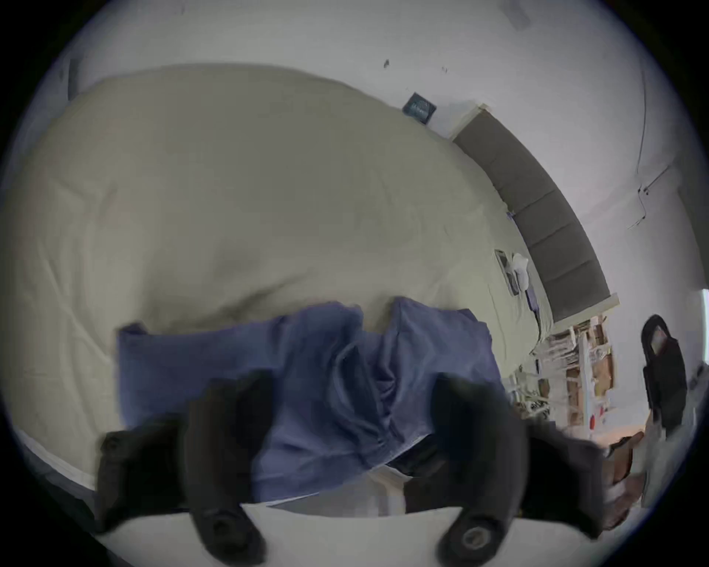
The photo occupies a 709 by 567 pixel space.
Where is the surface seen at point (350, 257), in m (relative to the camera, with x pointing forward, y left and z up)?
(0.248, 0.006, 0.032)

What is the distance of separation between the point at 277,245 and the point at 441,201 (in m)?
0.405

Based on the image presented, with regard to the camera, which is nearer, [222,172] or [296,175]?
[222,172]

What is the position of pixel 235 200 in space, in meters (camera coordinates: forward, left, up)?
(0.202, 0.136, 0.096)

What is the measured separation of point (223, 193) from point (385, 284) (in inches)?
8.91

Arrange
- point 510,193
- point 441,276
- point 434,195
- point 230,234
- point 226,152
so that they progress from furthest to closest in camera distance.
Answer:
point 510,193
point 434,195
point 441,276
point 226,152
point 230,234

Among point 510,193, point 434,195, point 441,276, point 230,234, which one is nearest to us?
point 230,234

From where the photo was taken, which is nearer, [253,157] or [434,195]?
[253,157]

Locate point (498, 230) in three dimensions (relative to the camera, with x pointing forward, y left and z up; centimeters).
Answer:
(58.7, -48.5, 18.4)

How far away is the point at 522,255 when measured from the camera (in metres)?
0.618

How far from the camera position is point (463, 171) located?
2.236 feet

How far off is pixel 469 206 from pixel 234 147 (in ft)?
1.967

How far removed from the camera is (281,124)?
298 millimetres

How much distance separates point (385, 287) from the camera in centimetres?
25.8

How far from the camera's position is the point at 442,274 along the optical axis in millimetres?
331

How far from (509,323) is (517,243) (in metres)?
0.411

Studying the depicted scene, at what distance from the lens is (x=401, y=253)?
11.71 inches

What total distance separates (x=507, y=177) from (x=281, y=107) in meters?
0.959

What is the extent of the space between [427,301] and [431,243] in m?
0.120

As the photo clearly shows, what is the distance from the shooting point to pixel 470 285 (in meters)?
0.367

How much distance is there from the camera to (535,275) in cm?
61.7

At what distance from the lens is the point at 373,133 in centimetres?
45.4

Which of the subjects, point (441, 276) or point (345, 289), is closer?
point (345, 289)
